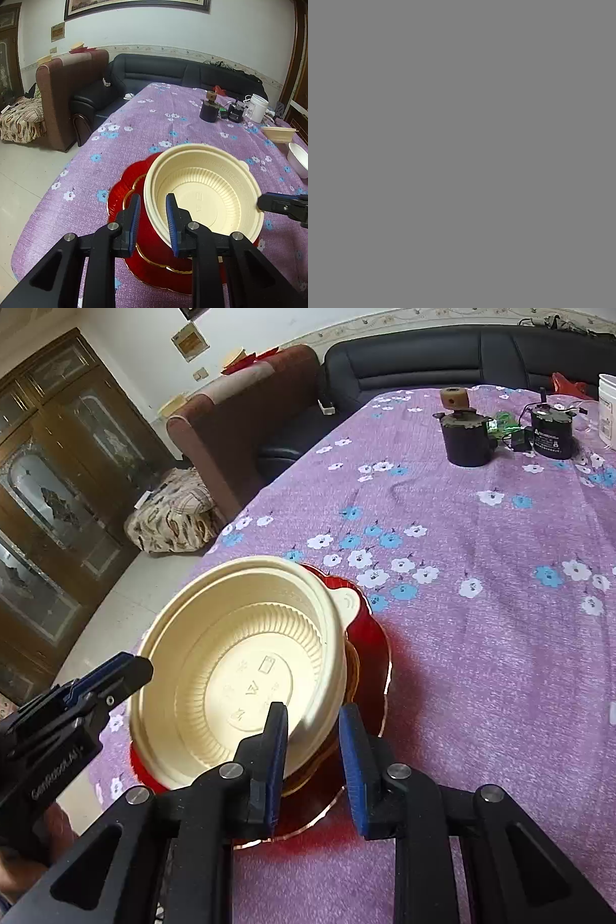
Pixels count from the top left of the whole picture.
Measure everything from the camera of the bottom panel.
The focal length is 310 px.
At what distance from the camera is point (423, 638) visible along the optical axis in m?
0.209

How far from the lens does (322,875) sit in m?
0.136

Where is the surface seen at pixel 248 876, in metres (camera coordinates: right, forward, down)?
(-0.040, 0.149, 0.172)

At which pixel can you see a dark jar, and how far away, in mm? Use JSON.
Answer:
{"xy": [465, 433], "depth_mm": 273}

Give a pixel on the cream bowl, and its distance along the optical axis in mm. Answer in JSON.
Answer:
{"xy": [239, 665], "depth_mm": 202}

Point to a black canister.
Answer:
[552,430]

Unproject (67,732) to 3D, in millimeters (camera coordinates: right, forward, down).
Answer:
(-113, 105, 52)

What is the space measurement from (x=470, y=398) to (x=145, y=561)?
109.84 inches

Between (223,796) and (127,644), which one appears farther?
(127,644)

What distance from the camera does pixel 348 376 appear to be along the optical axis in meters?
1.197

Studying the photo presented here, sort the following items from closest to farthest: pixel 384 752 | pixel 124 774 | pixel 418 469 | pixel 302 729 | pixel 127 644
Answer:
pixel 384 752 → pixel 302 729 → pixel 124 774 → pixel 418 469 → pixel 127 644

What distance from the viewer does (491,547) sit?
226mm

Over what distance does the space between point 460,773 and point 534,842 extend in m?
0.117

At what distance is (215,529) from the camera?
5.212ft

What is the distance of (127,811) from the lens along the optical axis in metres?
0.056

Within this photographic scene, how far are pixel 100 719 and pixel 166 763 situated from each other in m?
0.049

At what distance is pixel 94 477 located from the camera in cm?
225.6

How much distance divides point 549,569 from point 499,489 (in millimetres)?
116

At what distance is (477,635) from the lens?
0.629 ft

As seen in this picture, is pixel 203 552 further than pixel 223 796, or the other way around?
pixel 203 552
